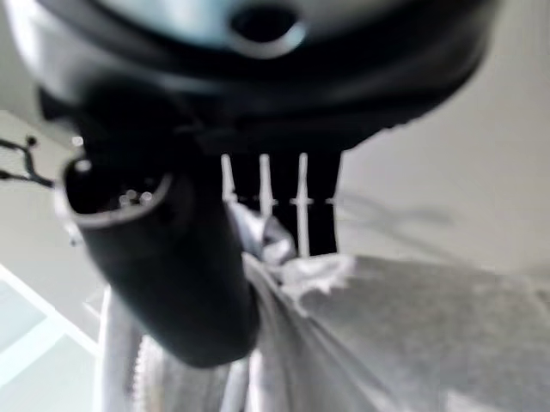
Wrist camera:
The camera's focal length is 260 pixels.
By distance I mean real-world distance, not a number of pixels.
The distance from point <538, 24> to point <321, 372> is 62.2cm.
In the real scene, point <533, 336> and point <539, 21> are separated by 56.6cm, point to point.
In camera coordinates, point <538, 24> has a depth of 40.0cm.
Point <321, 372> is at a depth of 10.5cm.
Looking at point <349, 291> and point <542, 231>, the camera sits closer to point <349, 291>.
Depth comparison of point <539, 21> and point <346, 95>: the farther is point <539, 21>.
The camera sees point <533, 336> at a depth of 10.0cm.
